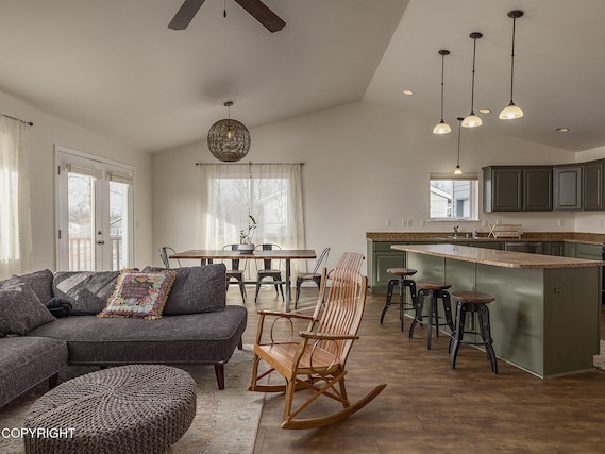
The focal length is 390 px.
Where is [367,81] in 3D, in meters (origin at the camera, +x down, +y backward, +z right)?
(-2.23, -6.05, 0.99)

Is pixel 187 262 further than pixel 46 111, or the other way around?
pixel 187 262

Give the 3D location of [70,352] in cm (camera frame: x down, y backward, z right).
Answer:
(88, -274, -162)

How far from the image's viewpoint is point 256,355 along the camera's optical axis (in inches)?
105

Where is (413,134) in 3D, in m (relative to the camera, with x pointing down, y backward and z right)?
(-1.65, -7.03, 1.96)

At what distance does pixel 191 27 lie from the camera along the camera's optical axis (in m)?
3.41

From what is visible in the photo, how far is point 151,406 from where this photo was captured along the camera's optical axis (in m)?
1.77

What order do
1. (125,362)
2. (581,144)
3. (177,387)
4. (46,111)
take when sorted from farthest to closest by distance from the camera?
(581,144), (46,111), (125,362), (177,387)

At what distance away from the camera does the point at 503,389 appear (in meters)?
2.85

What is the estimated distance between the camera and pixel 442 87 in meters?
5.62

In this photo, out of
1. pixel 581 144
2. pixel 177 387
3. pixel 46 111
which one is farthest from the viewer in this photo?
pixel 581 144

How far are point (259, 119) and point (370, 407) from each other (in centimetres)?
527

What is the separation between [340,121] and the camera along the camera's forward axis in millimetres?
7089

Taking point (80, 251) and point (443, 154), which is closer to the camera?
point (80, 251)

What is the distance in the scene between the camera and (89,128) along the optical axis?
5164 mm

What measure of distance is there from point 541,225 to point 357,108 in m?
3.87

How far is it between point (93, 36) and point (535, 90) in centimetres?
493

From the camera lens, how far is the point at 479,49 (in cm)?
439

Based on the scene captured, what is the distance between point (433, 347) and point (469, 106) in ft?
12.9

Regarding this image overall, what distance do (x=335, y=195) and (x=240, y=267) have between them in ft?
6.97

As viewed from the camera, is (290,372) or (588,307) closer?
(290,372)

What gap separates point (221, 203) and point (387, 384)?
4.93 m

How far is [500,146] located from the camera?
6.98 metres
